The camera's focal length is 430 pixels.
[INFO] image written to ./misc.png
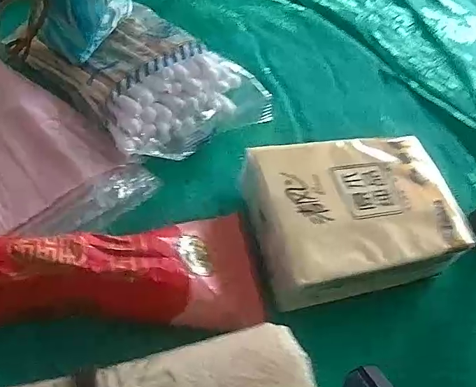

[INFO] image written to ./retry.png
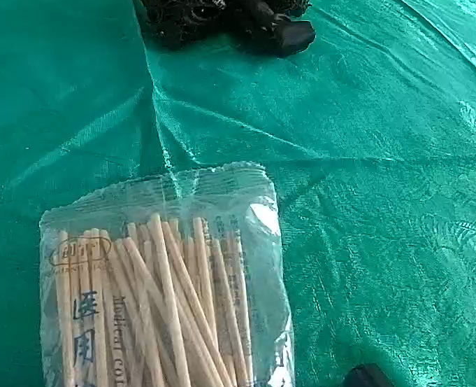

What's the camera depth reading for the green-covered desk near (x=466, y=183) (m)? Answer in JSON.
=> {"answer_m": 0.178}
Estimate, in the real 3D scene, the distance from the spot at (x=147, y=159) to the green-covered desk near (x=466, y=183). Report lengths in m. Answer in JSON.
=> {"answer_m": 0.140}
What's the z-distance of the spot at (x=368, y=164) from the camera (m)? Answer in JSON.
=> {"answer_m": 0.173}
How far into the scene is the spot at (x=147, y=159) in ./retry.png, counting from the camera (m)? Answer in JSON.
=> {"answer_m": 0.157}
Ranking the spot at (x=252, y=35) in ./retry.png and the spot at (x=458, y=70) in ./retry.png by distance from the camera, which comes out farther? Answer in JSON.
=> {"answer": "spot at (x=458, y=70) in ./retry.png"}
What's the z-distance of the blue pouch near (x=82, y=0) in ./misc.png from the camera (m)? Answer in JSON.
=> {"answer_m": 0.165}
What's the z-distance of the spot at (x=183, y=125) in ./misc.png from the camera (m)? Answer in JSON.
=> {"answer_m": 0.166}
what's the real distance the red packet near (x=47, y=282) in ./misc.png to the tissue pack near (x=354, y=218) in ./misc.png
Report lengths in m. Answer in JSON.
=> {"answer_m": 0.096}
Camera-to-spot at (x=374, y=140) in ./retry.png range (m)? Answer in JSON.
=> {"answer_m": 0.185}
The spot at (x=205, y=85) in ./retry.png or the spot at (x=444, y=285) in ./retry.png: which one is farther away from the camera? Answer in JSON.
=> {"answer": "spot at (x=205, y=85) in ./retry.png"}
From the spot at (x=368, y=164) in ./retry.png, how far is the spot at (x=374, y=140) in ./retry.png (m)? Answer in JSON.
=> {"answer_m": 0.018}
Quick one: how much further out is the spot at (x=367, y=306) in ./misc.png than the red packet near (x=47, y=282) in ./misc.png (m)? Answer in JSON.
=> {"answer_m": 0.039}
